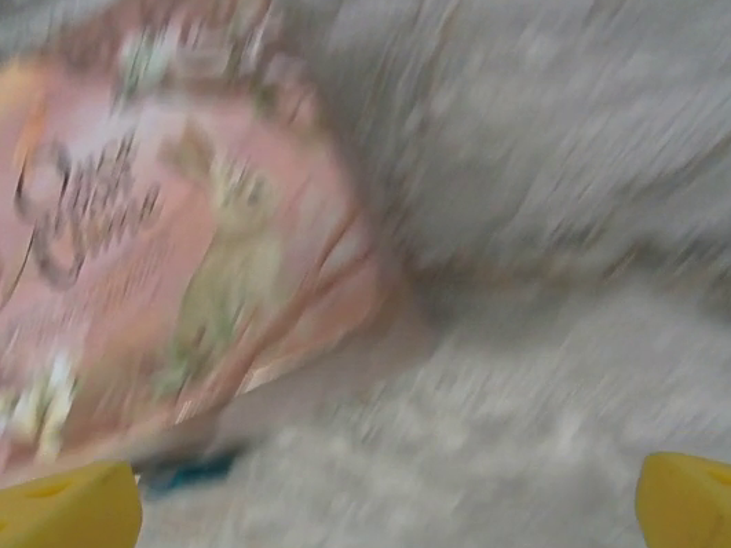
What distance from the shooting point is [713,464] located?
0.268 ft

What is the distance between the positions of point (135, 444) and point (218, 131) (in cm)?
10.5

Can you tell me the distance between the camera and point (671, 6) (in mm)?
239

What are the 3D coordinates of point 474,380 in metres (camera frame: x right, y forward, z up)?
(0.045, 0.220, -0.044)

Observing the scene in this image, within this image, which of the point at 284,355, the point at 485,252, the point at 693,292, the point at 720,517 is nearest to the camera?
the point at 720,517

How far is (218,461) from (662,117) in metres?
0.239

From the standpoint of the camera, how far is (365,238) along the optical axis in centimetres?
15.8

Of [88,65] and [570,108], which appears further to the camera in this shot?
[570,108]

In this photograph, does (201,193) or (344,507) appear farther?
(344,507)

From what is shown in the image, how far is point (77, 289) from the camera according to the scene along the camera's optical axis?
18.8 cm

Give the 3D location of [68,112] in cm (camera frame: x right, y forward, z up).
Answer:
(-11.8, 21.6, 6.4)

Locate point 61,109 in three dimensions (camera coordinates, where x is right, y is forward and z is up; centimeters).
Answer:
(-12.2, 21.8, 6.6)

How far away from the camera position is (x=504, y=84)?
25.5 centimetres

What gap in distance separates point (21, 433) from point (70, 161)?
0.099 m

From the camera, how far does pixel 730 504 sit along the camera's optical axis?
69mm

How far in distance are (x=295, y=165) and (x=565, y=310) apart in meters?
0.123

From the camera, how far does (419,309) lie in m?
0.236

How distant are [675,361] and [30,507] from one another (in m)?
0.205

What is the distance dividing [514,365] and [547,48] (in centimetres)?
15.1

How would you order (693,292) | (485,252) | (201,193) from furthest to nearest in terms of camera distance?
(485,252) → (693,292) → (201,193)

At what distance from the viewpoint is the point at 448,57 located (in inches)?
10.59

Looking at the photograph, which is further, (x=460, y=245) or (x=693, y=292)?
(x=460, y=245)

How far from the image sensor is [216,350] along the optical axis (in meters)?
0.163
